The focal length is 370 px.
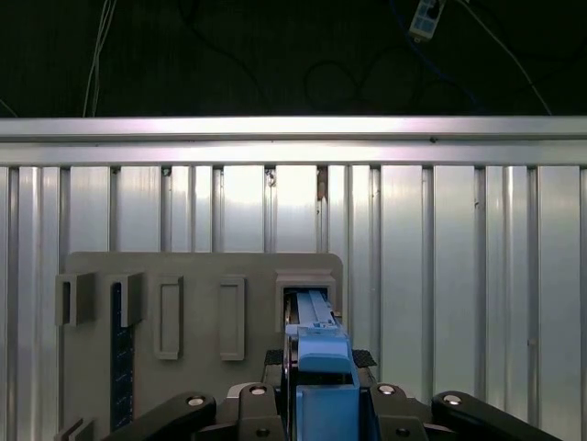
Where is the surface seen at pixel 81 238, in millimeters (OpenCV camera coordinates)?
(-163, 10, 279)

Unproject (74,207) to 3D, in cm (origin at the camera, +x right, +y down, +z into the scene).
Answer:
(-16.9, -1.5, 28.0)

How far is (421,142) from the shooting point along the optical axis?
27.8 centimetres

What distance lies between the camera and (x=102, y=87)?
1.134 metres

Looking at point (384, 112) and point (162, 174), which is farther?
point (384, 112)

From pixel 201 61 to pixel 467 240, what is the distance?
1078mm

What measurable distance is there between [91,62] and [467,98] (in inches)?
46.44

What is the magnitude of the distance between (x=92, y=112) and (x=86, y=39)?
0.765 feet

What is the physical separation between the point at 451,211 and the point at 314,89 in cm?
93.0

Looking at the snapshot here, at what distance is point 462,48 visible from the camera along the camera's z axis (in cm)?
110.7

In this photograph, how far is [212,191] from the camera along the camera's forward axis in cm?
28.0

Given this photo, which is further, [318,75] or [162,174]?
[318,75]

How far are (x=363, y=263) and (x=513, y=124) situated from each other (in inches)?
6.11

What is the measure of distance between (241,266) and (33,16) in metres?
1.368

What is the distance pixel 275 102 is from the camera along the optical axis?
111.5 cm

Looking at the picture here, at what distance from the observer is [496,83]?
3.635 ft

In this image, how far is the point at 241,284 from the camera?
10.28 inches

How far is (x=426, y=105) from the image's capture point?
110.7cm

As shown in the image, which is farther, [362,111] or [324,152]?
[362,111]

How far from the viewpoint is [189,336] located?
268 millimetres

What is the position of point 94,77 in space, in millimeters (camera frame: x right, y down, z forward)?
(-624, -467, 1135)
